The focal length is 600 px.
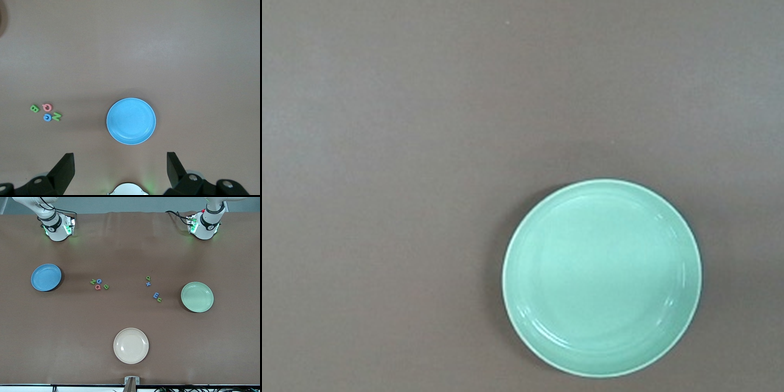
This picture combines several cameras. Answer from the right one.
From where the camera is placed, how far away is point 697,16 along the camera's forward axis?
62.3 cm

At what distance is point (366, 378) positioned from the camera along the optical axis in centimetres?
61.4

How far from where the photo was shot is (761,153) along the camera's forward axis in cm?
64.0

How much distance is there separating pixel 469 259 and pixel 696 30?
0.33m

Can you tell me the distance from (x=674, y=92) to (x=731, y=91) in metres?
0.06

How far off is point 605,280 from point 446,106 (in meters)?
0.24

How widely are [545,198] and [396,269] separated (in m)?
0.17

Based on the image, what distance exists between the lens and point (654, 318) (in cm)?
62.9

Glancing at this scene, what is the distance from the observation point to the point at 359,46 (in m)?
0.59

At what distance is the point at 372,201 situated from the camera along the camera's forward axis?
0.60m

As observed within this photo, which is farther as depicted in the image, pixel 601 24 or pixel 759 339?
pixel 759 339

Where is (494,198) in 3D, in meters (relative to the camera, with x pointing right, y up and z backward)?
(-0.030, -0.003, -0.615)

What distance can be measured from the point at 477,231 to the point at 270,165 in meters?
0.22

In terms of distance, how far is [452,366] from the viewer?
62.2cm

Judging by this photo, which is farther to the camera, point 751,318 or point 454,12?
point 751,318

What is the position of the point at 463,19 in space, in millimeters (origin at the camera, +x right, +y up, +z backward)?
(-60, 176, -599)

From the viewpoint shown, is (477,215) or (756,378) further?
(756,378)

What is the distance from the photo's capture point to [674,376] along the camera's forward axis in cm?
64.7

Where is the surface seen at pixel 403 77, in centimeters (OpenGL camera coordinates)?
(-12.0, 11.9, -59.7)

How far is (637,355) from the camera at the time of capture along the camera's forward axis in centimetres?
62.1

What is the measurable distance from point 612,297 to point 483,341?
0.461ft
